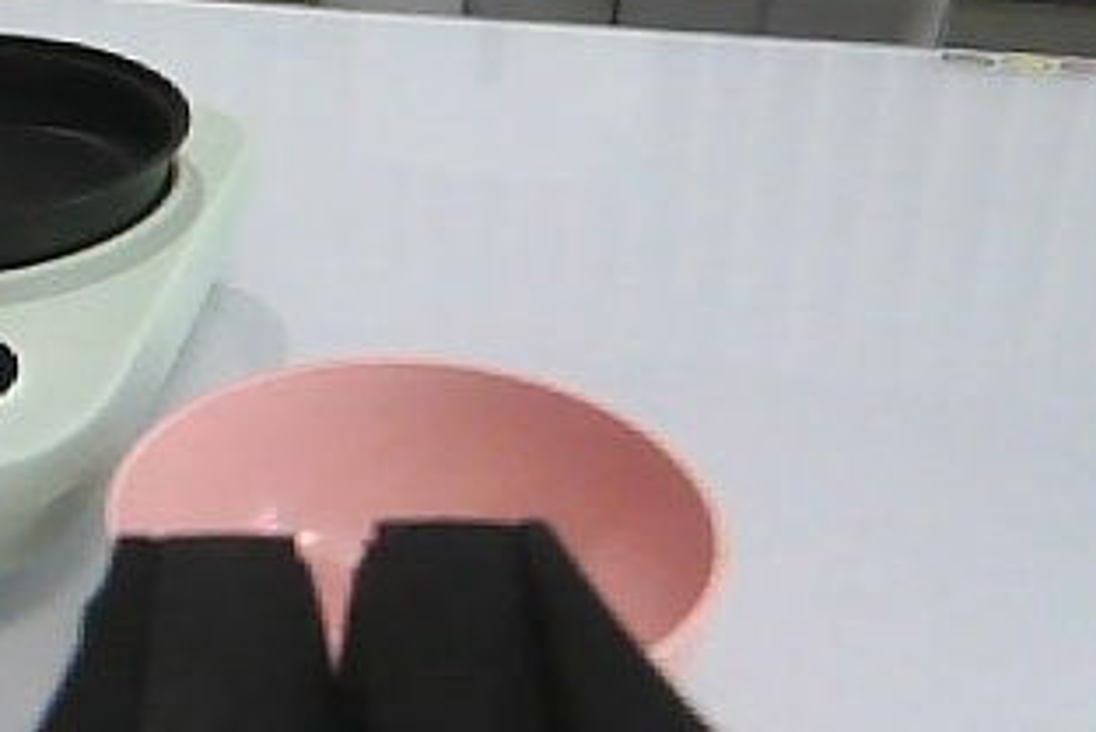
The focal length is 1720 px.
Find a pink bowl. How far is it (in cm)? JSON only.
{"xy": [316, 453], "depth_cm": 42.4}
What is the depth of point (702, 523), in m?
0.371
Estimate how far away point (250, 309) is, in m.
0.591
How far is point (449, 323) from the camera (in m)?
0.584
